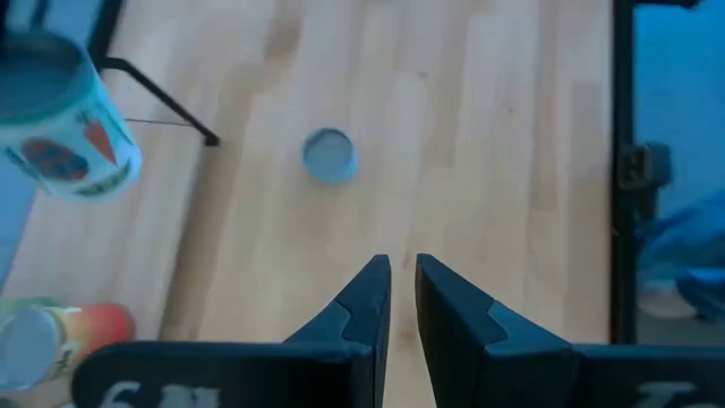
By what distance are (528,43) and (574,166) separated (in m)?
0.181

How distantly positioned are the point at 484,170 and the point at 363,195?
0.157m

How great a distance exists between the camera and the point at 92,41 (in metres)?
0.539

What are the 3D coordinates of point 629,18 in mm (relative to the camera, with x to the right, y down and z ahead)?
(357, -256, 492)

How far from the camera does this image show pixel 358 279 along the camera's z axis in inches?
3.40

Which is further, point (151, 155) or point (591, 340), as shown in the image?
point (151, 155)

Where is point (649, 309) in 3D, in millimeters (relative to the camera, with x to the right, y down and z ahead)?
(323, 116, 412)

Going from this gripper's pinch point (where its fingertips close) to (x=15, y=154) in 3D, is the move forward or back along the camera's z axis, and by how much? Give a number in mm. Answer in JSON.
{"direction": "forward", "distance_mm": 87}

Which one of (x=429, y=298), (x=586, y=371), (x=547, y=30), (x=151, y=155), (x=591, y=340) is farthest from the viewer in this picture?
(x=547, y=30)

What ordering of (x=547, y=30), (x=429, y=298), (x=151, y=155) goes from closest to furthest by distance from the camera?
1. (x=429, y=298)
2. (x=151, y=155)
3. (x=547, y=30)

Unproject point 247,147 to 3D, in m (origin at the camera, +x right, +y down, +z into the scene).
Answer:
(-0.160, -0.081, 0.498)

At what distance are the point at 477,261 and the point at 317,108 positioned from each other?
0.951ft

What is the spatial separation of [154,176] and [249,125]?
0.449 ft

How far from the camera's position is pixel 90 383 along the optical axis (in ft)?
0.120

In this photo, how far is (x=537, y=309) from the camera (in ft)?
1.388

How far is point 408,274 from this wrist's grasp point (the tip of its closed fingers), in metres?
0.343

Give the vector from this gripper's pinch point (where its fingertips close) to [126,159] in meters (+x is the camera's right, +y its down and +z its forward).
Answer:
(-0.156, -0.049, 0.112)

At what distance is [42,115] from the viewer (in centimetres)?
18.6

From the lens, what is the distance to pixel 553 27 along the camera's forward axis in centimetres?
50.0

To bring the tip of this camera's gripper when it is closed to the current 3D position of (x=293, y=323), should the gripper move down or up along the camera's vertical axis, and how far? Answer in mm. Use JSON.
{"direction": "down", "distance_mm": 121}

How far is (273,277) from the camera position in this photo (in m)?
0.457

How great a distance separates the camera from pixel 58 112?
0.188 meters

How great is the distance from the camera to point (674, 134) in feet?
1.499

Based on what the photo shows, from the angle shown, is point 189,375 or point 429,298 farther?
point 429,298

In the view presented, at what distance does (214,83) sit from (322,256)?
0.975 ft

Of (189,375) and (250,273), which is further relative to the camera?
(250,273)

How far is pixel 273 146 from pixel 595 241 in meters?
0.422
